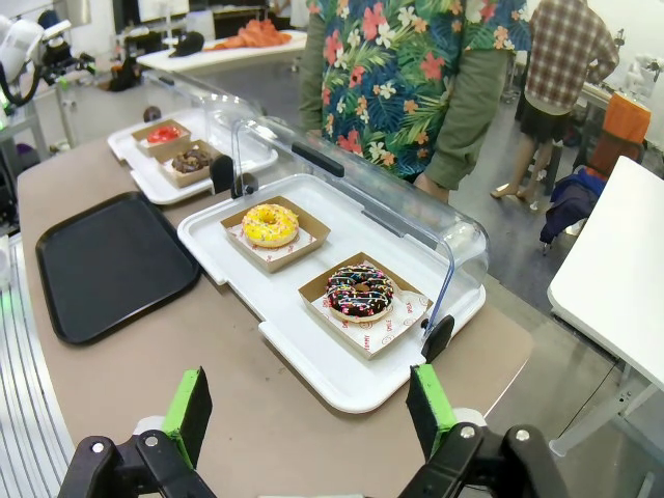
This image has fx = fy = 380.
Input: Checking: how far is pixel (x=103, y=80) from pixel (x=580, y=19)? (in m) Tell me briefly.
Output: The straight-line distance between pixel (x=103, y=80) and pixel (x=580, y=19) is 5.535 m.
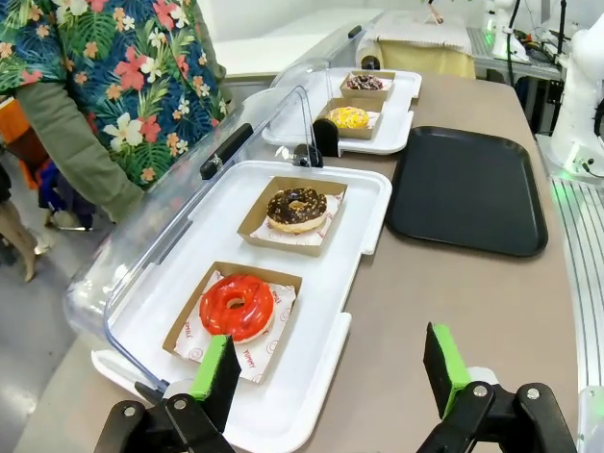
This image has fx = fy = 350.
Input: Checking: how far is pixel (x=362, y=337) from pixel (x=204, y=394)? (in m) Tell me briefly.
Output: The straight-line distance between pixel (x=362, y=337) and pixel (x=204, y=394) is 0.316 m.
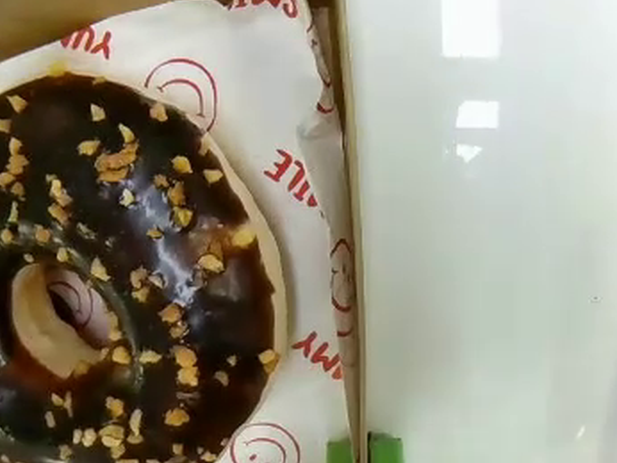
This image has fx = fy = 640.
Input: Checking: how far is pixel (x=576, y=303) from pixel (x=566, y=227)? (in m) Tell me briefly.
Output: The straight-line distance between pixel (x=576, y=303) and pixel (x=566, y=227) is 0.018 m.
